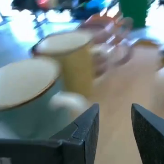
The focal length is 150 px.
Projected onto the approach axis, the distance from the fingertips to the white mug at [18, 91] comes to 6 cm.
